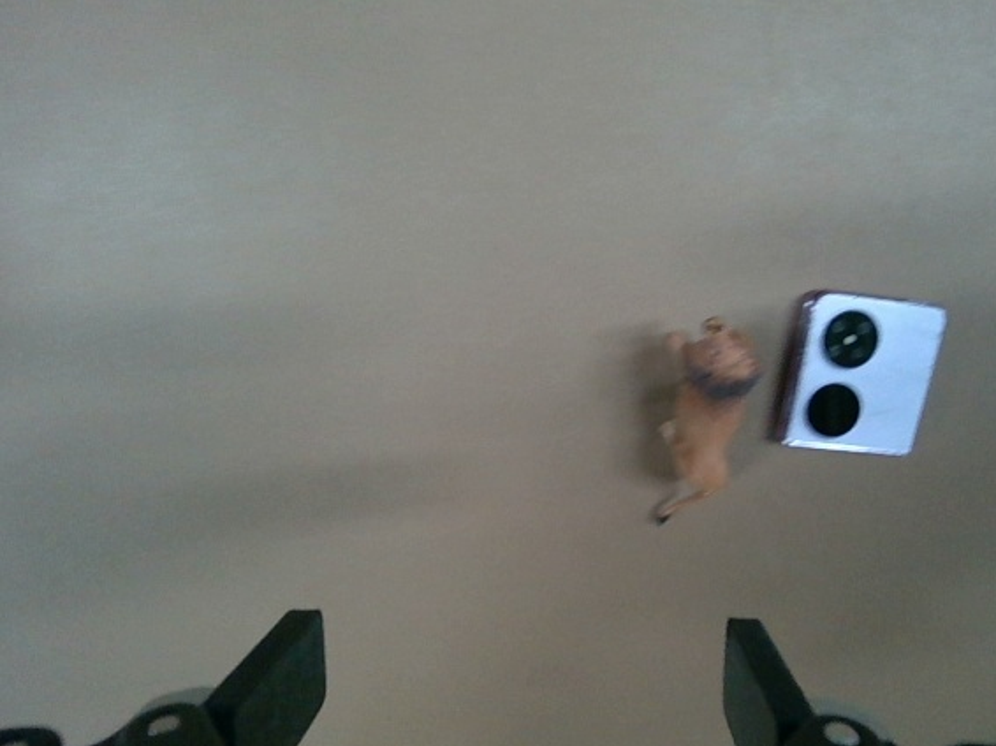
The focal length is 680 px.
Question: Determine the physical width of the phone near (863, 356). A rough figure will do. Write numbers in words.
Answer: Eight centimetres

Question: Find the distance between the phone near (863, 356) and the camera. A rough figure will do. Write numbers in words.
Answer: Thirty-five centimetres

